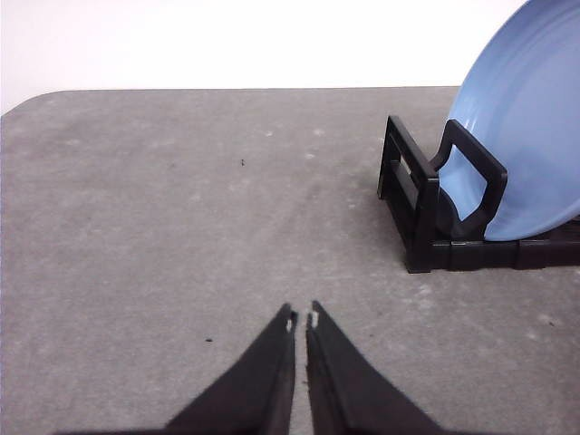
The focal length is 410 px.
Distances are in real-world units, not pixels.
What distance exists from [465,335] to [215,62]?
1.889 feet

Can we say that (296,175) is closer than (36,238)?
No

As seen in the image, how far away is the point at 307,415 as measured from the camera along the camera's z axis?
216mm

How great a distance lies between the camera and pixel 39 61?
0.651 metres

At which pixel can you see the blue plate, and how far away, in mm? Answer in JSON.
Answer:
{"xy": [530, 146], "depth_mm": 325}

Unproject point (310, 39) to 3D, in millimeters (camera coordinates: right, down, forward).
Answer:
(14, -283, 659)

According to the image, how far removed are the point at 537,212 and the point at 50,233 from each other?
381 millimetres

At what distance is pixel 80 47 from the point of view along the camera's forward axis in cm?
64.4

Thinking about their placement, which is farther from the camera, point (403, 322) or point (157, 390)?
point (403, 322)

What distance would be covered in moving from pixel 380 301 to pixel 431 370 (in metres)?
0.059

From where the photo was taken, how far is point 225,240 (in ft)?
1.113

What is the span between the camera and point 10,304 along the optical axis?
0.914 ft

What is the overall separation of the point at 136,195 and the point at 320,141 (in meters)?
0.227

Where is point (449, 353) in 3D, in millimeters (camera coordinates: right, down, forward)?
(88, 82, 247)

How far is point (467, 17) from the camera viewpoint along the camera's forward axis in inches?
25.80

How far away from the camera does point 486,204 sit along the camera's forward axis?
0.293 meters

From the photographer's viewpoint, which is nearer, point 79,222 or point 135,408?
point 135,408

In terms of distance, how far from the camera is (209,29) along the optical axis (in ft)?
2.102
